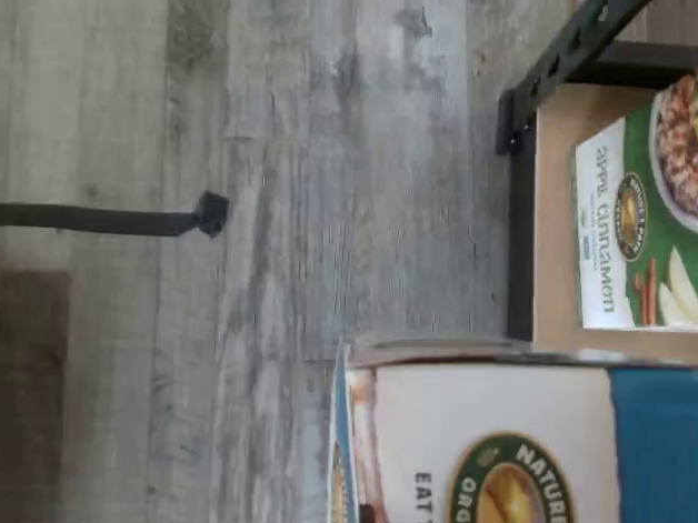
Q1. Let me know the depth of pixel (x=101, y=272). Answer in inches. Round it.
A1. about 21 inches

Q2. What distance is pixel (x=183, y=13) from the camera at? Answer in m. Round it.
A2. about 0.56 meters

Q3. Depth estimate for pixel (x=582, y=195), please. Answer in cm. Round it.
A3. about 44 centimeters

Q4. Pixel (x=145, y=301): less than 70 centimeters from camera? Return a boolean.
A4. true

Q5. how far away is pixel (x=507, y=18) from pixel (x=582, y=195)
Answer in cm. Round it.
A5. about 20 centimeters

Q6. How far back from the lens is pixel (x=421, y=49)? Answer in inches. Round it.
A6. about 22 inches

